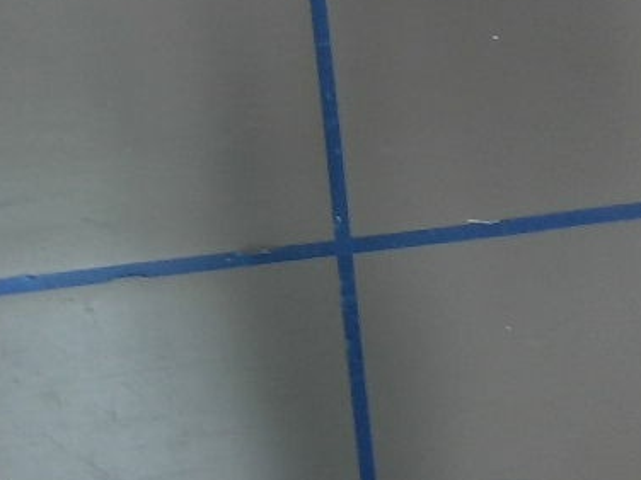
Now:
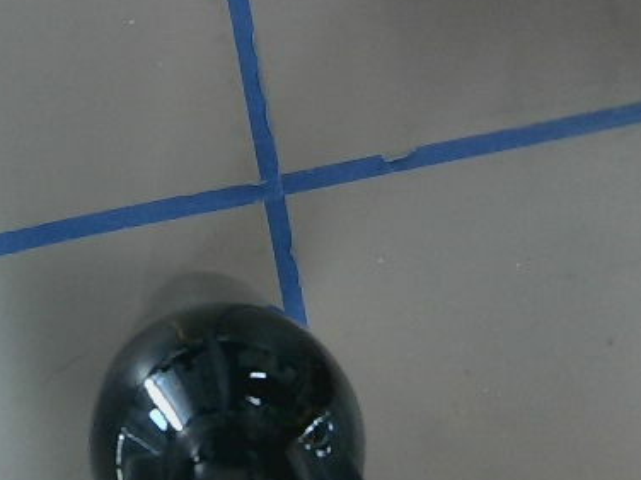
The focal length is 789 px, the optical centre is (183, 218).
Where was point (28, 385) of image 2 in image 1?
[536, 332]
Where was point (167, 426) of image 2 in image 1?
out of view
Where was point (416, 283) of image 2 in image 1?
out of view
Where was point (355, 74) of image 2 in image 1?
out of view
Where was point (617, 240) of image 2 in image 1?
out of view
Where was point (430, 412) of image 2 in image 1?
out of view
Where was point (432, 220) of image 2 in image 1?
out of view
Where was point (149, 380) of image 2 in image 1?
out of view
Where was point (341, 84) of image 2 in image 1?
out of view
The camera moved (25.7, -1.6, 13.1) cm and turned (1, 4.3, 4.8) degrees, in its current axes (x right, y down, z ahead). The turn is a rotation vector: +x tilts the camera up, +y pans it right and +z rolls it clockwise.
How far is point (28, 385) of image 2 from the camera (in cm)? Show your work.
In image 1: (536, 332)
Lens distortion: small
Without the rotation = (536, 332) rotated by (-1, -4.3, -4.8) degrees = (476, 316)
Parallax in x = 476 - 28 = 448 px
Pixels from centre = 476 - 183 = 293 px
Depth = (focal length * move right - pixels from centre * move ahead) / parallax = (789 * 25.7 - 293 * 13.1) / 448 = (20277.3 - 3838.3) / 448 = 16439 / 448 = 36.7 cm
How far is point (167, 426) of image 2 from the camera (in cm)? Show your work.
In image 1: out of view, so can't triangulate
Depth by eye ≈ 18.4 cm
